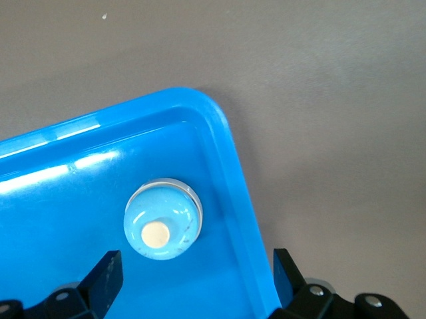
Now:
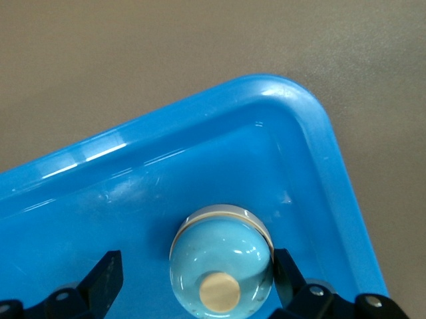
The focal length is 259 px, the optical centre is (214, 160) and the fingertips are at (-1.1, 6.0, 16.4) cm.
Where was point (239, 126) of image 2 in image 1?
[172, 122]
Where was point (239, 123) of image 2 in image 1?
[171, 120]
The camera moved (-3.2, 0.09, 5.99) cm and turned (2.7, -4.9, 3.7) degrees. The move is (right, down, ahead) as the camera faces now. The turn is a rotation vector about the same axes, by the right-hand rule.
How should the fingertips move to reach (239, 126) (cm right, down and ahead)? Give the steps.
Same point in image 1: (172, 122)
Lens distortion: small
Corrected for the turn = (172, 122) rotated by (-2.7, 4.9, -3.7) degrees = (193, 137)
Disparity in x = 193 − 239 = -46 px
Pixels from centre = 193 − 214 = -21 px
Depth = (focal length × move right − pixels from centre × move ahead) / disparity = (259 × (-3.2) − (-21) × 5.99) / (-46) = (-828.8 − (-125.79)) / (-46) = -703.01 / (-46) = 15.3 cm
Right of the camera = (x − centre x) × depth / focal length = (239 − 214) × 15.3 / 259 = 1.5 cm
Down from the camera = (y − centre y) × depth / focal length = (126 − 160) × 15.3 / 259 = -2.0 cm
From the fingertips = (right, down, depth) − fingertips = (1.5, -2.0, 15.3) − (-1.1, 6.0, 16.4) = (2.6, -8.0, -1.1) cm
Between the fingers? no
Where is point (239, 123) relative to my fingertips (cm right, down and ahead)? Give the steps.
Same point in image 1: (171, 120)
Lens distortion: small
Corrected for the turn = (171, 120) rotated by (-2.7, 4.9, -3.7) degrees = (192, 135)
Disparity in x = 192 − 239 = -47 px
Pixels from centre = 192 − 214 = -22 px
Depth = (focal length × move right − pixels from centre × move ahead) / disparity = (259 × (-3.2) − (-22) × 5.99) / (-47) = (-828.8 − (-131.78)) / (-47) = -697.02 / (-47) = 14.8 cm
Right of the camera = (x − centre x) × depth / focal length = (239 − 214) × 14.8 / 259 = 1.4 cm
Down from the camera = (y − centre y) × depth / focal length = (123 − 160) × 14.8 / 259 = -2.1 cm
From the fingertips = (right, down, depth) − fingertips = (1.4, -2.1, 14.8) − (-1.1, 6.0, 16.4) = (2.5, -8.1, -1.6) cm
Between the fingers? no
